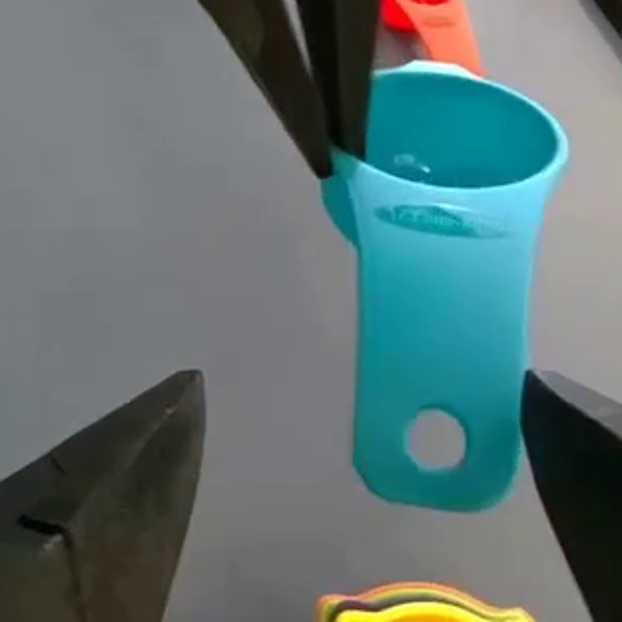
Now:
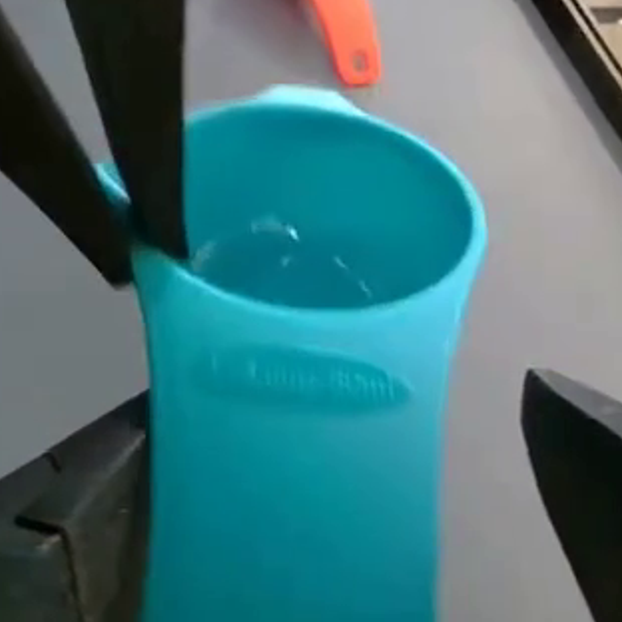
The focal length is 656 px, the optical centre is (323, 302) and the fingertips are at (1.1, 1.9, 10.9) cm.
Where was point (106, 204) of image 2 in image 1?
[317, 122]
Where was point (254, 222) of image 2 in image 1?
[397, 157]
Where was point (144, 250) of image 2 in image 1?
[339, 151]
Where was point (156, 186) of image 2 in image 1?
[350, 112]
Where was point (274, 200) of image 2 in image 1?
[412, 140]
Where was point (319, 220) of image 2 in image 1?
[445, 155]
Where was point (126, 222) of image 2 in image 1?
[326, 137]
